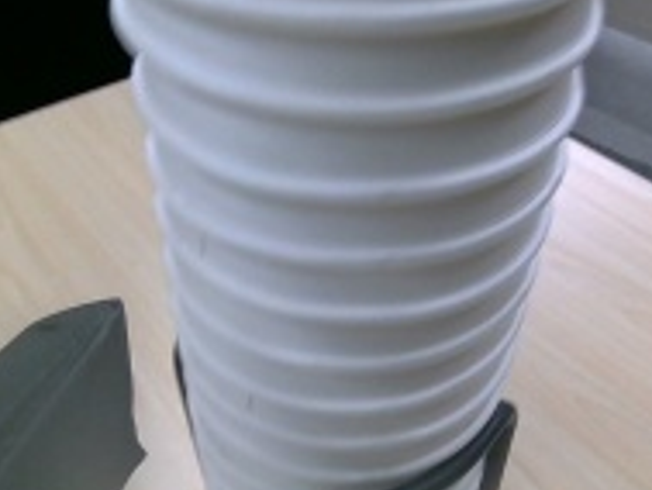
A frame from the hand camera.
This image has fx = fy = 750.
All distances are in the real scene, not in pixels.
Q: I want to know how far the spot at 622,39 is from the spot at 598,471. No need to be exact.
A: 56in
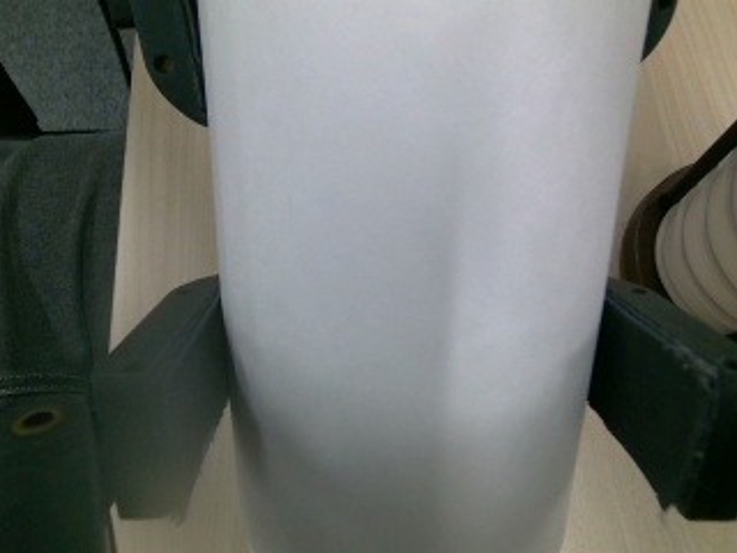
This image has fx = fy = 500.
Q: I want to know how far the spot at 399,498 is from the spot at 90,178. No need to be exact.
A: 12in
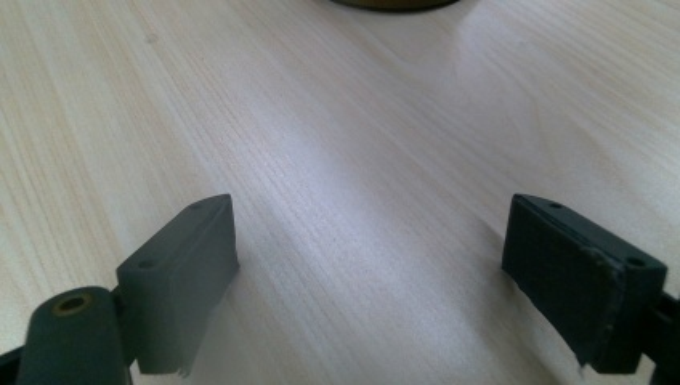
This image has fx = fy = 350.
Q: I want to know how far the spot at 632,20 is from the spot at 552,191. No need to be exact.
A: 4in
